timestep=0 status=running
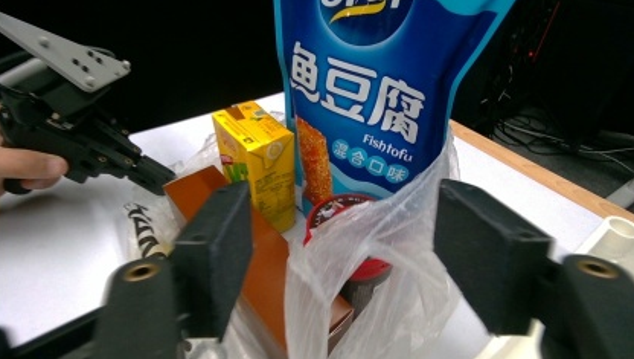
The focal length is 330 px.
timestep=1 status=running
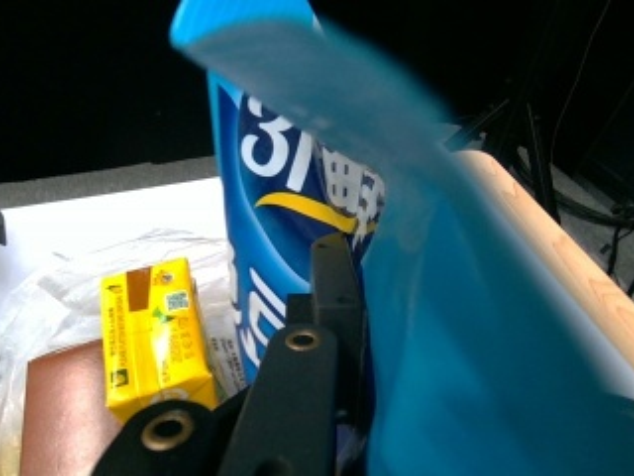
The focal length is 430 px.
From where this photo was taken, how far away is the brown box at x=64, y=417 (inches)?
8 in

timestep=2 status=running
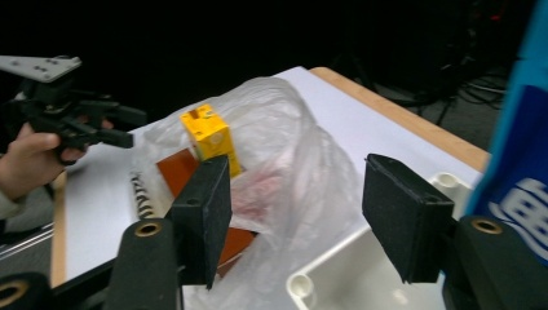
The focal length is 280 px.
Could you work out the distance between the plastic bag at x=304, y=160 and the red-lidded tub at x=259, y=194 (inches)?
2 in

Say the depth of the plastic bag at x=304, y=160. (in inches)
10 in

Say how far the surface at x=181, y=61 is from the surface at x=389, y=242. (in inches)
50 in

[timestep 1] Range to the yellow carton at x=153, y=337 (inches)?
7 in

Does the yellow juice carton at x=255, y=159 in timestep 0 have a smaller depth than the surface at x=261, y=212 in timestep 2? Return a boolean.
false

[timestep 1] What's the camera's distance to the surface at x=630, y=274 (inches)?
49 in

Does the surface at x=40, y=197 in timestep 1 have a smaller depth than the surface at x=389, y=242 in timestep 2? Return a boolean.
false

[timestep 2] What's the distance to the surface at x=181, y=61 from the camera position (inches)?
47 in

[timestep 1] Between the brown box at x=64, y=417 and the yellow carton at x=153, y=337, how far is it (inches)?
3 in

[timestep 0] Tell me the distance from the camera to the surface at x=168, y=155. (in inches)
16 in

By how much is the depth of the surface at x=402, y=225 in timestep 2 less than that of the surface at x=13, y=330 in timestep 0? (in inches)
6 in

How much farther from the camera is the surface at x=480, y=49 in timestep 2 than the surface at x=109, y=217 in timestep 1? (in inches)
50 in

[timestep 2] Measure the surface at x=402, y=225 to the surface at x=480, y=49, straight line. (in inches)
81 in

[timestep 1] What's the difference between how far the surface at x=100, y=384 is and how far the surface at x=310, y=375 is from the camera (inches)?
6 in

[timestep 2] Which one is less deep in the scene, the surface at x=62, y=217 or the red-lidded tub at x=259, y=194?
the red-lidded tub at x=259, y=194

